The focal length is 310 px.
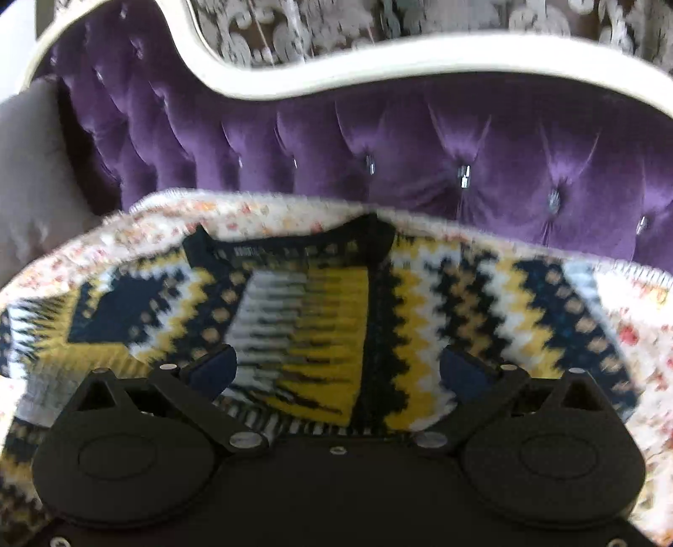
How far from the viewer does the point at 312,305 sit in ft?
0.633

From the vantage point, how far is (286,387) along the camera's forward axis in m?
0.147

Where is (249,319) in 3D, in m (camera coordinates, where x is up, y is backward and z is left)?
(-0.027, -0.188, 0.057)

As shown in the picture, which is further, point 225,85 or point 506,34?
point 225,85

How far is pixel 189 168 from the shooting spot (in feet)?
1.388

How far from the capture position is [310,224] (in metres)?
0.290

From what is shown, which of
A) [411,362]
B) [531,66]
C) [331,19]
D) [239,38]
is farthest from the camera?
[239,38]

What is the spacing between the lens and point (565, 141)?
0.618 feet

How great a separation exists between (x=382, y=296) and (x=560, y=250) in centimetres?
17.3

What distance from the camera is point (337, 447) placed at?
0.055 m

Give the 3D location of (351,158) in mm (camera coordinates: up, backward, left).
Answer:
(120, -302, -11)

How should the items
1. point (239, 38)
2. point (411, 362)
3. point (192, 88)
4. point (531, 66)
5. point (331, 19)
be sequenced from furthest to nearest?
point (192, 88)
point (239, 38)
point (331, 19)
point (531, 66)
point (411, 362)

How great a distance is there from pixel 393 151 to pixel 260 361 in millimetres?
220

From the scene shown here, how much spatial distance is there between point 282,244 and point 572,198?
257 mm

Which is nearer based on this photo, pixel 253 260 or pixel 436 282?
pixel 436 282

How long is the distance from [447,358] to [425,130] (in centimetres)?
21.6

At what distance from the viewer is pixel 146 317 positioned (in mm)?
197

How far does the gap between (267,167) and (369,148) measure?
14.4 cm

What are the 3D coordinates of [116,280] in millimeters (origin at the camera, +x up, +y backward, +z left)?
(-4, -249, 221)

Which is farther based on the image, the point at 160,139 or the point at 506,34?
the point at 160,139

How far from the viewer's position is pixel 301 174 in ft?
1.134

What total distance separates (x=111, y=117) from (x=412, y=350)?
0.610m

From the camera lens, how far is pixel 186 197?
1.325ft
